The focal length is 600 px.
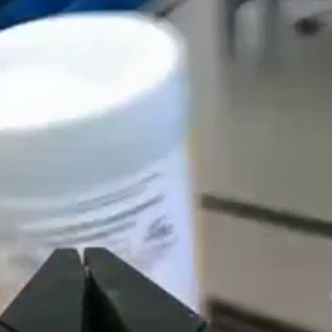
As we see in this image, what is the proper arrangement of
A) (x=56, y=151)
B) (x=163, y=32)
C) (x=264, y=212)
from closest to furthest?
1. (x=56, y=151)
2. (x=163, y=32)
3. (x=264, y=212)

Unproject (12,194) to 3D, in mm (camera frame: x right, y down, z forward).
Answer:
(-53, 10, 201)

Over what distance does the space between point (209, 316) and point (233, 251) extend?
133.6cm

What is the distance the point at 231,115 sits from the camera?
2.33 meters

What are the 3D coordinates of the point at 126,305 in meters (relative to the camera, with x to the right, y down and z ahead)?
(-0.005, 0.019, 0.081)

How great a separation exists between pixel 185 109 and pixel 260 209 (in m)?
1.64

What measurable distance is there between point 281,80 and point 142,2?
4.125 feet

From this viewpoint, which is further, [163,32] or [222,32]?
[222,32]

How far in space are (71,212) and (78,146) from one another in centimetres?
2.6

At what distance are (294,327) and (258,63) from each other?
2.42 m

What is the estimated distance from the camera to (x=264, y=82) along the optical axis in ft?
8.37

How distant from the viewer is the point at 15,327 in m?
0.07

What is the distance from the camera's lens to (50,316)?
0.07 meters

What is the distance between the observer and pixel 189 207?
24.2 cm

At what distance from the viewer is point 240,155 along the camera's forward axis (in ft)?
6.87

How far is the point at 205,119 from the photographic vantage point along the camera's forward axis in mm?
2343

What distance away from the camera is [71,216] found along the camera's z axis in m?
0.21

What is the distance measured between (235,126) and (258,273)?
772 mm

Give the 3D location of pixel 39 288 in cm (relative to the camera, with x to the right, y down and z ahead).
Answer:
(-1.8, 1.8, 8.4)

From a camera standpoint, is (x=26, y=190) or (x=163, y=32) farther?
(x=163, y=32)

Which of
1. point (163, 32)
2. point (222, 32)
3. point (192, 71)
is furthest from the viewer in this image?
point (222, 32)

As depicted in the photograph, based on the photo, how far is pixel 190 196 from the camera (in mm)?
244
